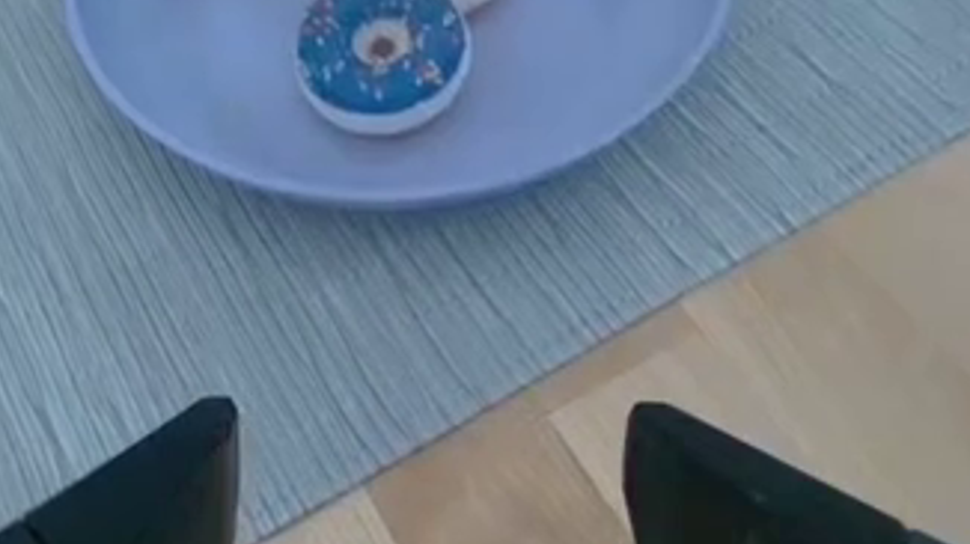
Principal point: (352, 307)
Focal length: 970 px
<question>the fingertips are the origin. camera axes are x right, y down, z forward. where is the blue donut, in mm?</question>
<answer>[-1, -95, 163]</answer>
